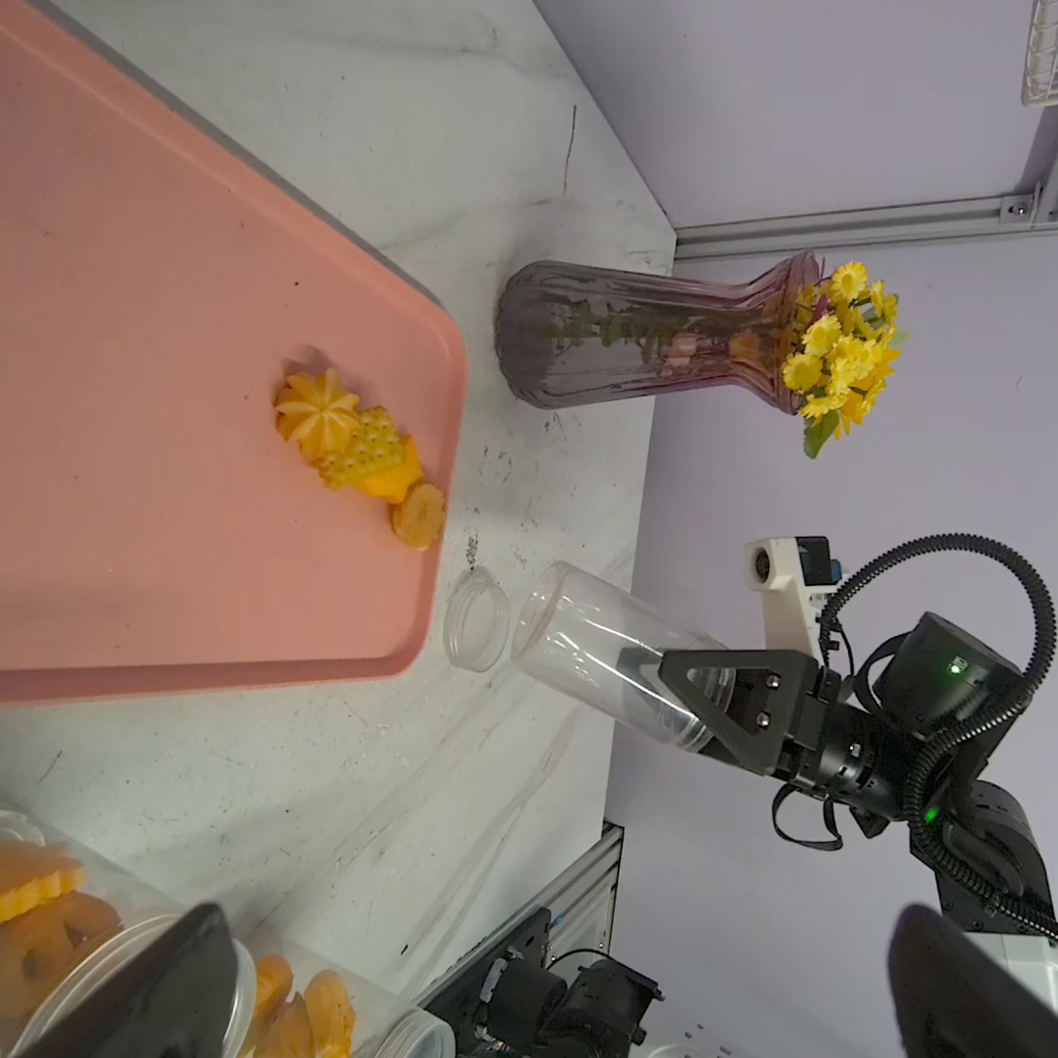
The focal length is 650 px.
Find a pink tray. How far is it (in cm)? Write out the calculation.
Position in the image: (9, 505)
Edge pixels: (40, 701), (133, 83)
Apparent size = sqrt((133 - 40)^2 + (701 - 83)^2) = 625 px
Real size: about 22.2 cm
Distance = focal length * real size / apparent size = 650 * 22.2 / 625 = 23.1 cm
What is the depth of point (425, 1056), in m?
0.32
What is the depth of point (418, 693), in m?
0.46
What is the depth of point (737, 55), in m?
0.53
